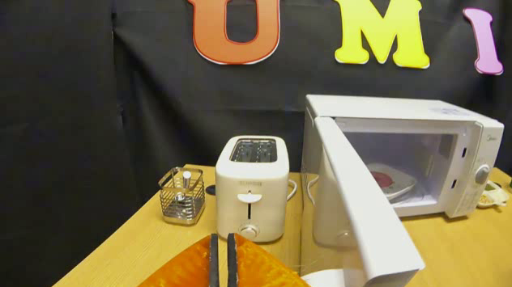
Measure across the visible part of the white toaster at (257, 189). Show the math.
Physical size ≈ 11.3 cm
Edge pixels: (215, 189), (287, 189)
Size in pixels = 287 − 215 = 72 px
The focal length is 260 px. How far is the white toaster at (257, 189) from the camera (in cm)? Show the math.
Depth = focal length × physical size ÷ size in pixels = 260 × 11.3 ÷ 72 = 40.8 cm
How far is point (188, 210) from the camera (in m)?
0.48
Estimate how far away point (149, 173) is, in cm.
84.7
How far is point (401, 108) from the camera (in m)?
0.45
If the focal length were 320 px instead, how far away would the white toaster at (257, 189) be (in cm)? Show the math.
Depth = focal length × physical size ÷ size in pixels = 320 × 11.3 ÷ 72 = 50.2 cm
